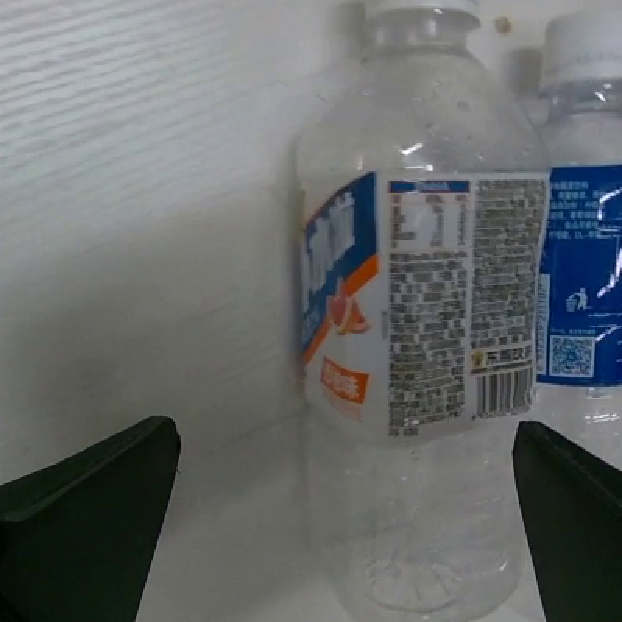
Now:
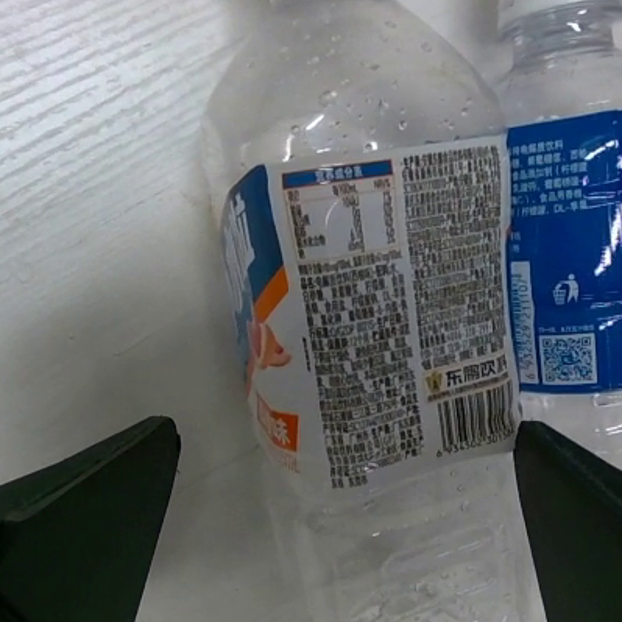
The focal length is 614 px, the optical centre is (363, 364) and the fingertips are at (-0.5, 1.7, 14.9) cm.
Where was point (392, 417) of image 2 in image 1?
[443, 382]
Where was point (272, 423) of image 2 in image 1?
[341, 380]
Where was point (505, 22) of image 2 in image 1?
[546, 85]
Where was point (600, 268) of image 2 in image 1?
[606, 286]
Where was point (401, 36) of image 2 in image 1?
[482, 88]
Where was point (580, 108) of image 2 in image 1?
[604, 159]
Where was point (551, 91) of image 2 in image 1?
[582, 143]
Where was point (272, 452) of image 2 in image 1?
[334, 406]
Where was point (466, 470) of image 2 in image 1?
[491, 434]
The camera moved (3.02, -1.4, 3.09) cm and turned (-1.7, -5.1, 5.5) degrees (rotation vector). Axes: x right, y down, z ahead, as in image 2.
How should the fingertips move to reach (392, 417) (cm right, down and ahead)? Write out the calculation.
Same point in image 1: (443, 382)
Lens distortion: small
Without the rotation = (443, 382) rotated by (1.7, 5.1, -5.5) degrees = (500, 353)
Disparity in x = 500 − 392 = 108 px
Pixels from centre = 500 − 363 = 137 px
Depth = (focal length × move right − pixels from centre × move ahead) / disparity = (614 × 3.02 − 137 × 3.09) / 108 = (1854.28 − 423.33) / 108 = 1430.95 / 108 = 13.2 cm
Right of the camera = (x − centre x) × depth / focal length = (392 − 363) × 13.2 / 614 = 0.6 cm
Down from the camera = (y − centre y) × depth / focal length = (417 − 364) × 13.2 / 614 = 1.1 cm
Offset = (right, down, depth) − fingertips = (0.6, 1.1, 13.2) − (-0.5, 1.7, 14.9) = (1.1, -0.6, -1.7) cm
Between the fingers? maybe
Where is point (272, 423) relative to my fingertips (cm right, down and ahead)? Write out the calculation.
Same point in image 1: (341, 380)
Lens distortion: small
Without the rotation = (341, 380) rotated by (1.7, 5.1, -5.5) degrees = (396, 361)
Disparity in x = 396 − 272 = 124 px
Pixels from centre = 396 − 363 = 33 px
Depth = (focal length × move right − pixels from centre × move ahead) / disparity = (614 × 3.02 − 33 × 3.09) / 124 = (1854.28 − 101.97) / 124 = 1752.31 / 124 = 14.1 cm
Right of the camera = (x − centre x) × depth / focal length = (272 − 363) × 14.1 / 614 = -2.1 cm
Down from the camera = (y − centre y) × depth / focal length = (423 − 364) × 14.1 / 614 = 1.4 cm
Offset = (right, down, depth) − fingertips = (-2.1, 1.4, 14.1) − (-0.5, 1.7, 14.9) = (-1.6, -0.3, -0.8) cm
Between the fingers? yes
